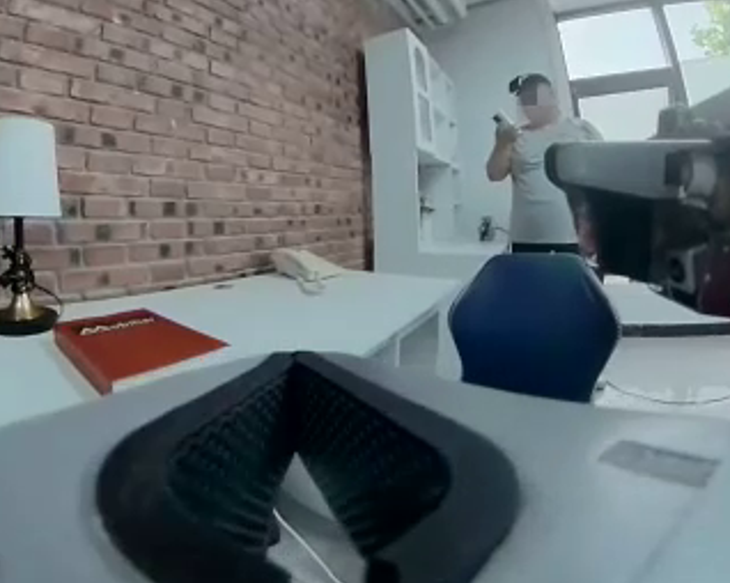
how far the lamp at (19,219) from the point at (446,180)
(Unit: centimeters) Answer in a sentence.
=> In the real scene, the lamp at (19,219) and the point at (446,180) are separated by 224.8 cm, point to point.
Which is at a greater distance from the camera, the point at (150,290) or the point at (377,180)? Answer in a sentence.
=> Of the two, the point at (150,290) and the point at (377,180), the farther is the point at (377,180).
Estimate how far the point at (221,12) lies from the point at (432,109) in the physical scene. (Unit: centimeters) Answer in a sentence.
=> Taking depth into account, the point at (432,109) and the point at (221,12) are 134.9 cm apart.
